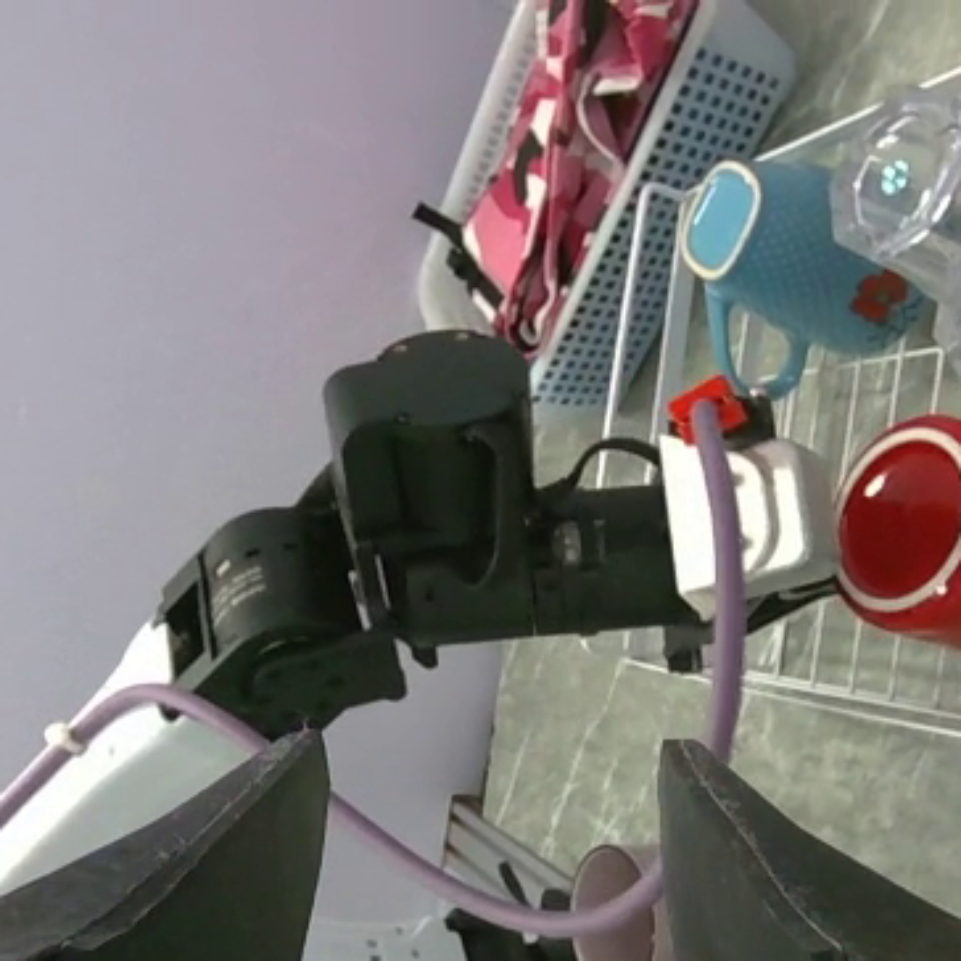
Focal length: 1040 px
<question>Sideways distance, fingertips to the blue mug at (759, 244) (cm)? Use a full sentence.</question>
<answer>I need to move sideways to line up with the blue mug at (759, 244), and the move is 10.6 centimetres right.</answer>
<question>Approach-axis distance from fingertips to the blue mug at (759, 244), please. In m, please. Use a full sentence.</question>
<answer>In the gripper's forward direction, the gap from the tips to the blue mug at (759, 244) measures 0.344 metres.</answer>
